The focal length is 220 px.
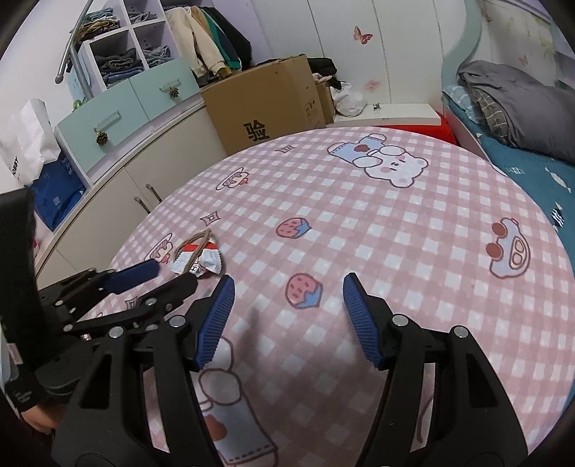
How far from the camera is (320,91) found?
106.8 centimetres

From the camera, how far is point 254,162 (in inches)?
13.13

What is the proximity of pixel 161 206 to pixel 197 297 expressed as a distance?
0.229 m

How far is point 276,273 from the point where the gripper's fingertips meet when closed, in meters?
0.045

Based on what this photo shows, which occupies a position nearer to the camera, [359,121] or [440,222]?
[440,222]

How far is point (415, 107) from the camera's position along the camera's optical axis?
1.103 m

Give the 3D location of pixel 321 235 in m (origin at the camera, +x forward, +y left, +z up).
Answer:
(0.189, -0.028, -0.012)

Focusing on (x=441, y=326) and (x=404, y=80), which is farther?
(x=404, y=80)

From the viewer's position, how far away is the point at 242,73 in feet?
2.471

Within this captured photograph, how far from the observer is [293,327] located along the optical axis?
0.136 m

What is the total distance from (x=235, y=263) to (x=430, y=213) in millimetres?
180

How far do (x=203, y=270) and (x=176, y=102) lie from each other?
3.386 feet

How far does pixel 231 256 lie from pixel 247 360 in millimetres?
101

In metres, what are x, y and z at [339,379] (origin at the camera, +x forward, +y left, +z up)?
(0.102, -0.030, -0.092)

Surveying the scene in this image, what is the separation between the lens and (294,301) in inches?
5.94

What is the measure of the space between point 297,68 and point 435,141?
79.7 centimetres

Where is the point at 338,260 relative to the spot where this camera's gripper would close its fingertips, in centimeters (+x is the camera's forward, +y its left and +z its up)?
(3.5, -3.7, 0.7)

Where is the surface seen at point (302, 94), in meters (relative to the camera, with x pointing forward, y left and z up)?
(0.833, -0.059, 0.538)

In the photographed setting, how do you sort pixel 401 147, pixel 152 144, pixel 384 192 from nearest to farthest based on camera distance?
pixel 384 192 < pixel 401 147 < pixel 152 144

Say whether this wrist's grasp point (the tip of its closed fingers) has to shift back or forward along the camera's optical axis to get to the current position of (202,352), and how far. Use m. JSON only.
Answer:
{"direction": "back", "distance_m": 0.065}

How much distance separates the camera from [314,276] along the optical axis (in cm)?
16.1

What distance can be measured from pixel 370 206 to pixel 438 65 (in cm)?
149.3

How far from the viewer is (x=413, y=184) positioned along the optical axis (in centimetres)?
19.6

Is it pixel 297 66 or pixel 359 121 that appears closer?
pixel 297 66

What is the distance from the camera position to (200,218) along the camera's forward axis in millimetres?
267

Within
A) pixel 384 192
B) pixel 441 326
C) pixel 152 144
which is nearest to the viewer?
pixel 441 326

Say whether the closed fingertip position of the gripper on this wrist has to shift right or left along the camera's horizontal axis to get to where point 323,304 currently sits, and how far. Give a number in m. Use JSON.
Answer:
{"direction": "right", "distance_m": 0.023}
